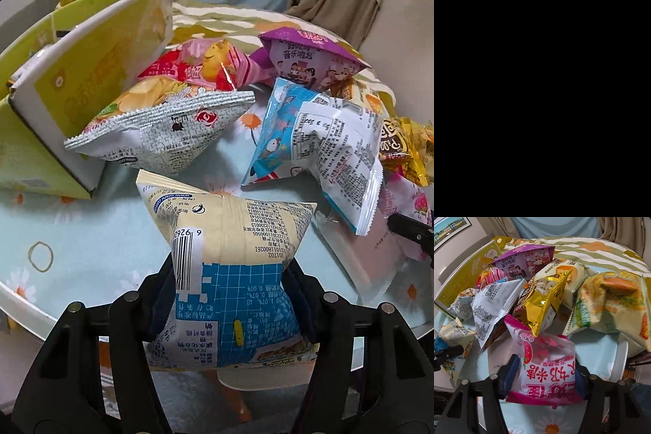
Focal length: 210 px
Which has the larger depth value, the flowered tablecloth near (83, 234) or the cream-and-blue snack bag near (233, 227)? Tell me briefly.
The flowered tablecloth is more distant.

Would you say point (233, 112) or point (150, 287) is farther from the camera? Tell me briefly.
Point (233, 112) is further.

What's the distance to point (108, 114) from the camera position? Tell me briefly.
Close to 10.3 centimeters.

Could you estimate how far point (147, 285) is from the camera? Tell me briefly.
8.0 centimeters.

The flowered tablecloth near (83, 234) and the cream-and-blue snack bag near (233, 227): distance? Tell me briefly.
Roughly 15.1 centimeters.

Guess how far point (306, 131) is from the lens. Tell me briefly.
It's roughly 11.7 centimeters from the lens.

